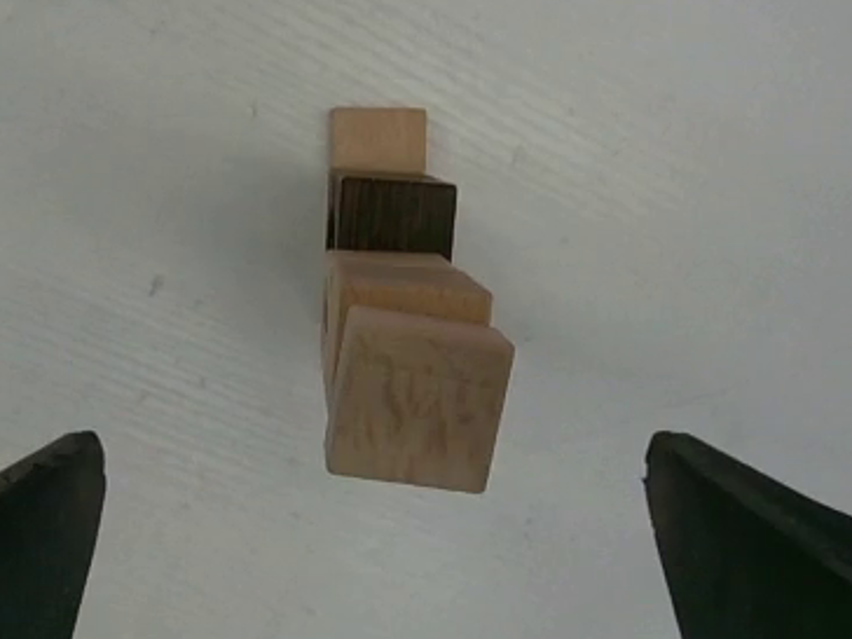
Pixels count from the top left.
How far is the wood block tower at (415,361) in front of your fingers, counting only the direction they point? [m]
0.017 metres
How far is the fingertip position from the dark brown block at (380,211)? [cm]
9.3 centimetres
